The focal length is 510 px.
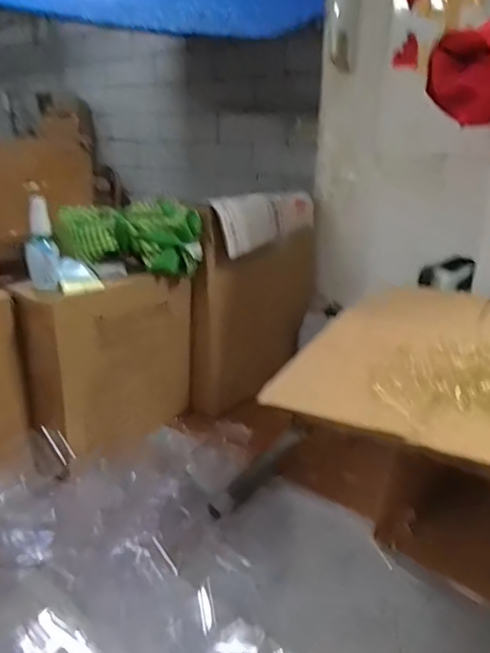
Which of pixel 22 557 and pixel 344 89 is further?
pixel 344 89

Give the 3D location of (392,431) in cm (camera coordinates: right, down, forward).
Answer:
(13.6, 9.7, 46.9)

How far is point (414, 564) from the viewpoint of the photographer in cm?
60.2

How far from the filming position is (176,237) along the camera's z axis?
2.614ft

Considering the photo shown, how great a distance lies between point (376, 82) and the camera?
963 millimetres

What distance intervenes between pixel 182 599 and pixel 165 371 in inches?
14.43

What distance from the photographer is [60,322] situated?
25.87 inches

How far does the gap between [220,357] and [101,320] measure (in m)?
0.26

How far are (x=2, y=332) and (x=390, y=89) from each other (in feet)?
2.61

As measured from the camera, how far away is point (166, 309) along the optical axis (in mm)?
805

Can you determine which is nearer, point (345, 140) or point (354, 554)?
point (354, 554)

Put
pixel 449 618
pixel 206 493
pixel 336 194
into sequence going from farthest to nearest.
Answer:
pixel 336 194
pixel 206 493
pixel 449 618

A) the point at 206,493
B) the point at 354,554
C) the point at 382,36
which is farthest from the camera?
the point at 382,36

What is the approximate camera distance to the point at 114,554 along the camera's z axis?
0.57 metres

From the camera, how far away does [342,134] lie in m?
1.02

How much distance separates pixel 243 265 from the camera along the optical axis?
0.87 m

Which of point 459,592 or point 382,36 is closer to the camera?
point 459,592

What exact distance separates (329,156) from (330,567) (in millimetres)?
781

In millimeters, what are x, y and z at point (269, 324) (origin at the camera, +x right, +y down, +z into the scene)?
(47, -4, 961)

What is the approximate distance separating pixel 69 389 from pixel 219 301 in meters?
0.29

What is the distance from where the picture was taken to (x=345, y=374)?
547 millimetres

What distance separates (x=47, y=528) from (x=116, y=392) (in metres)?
0.21

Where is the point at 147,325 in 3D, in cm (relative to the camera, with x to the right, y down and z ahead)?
(-14.8, -0.2, 77.2)
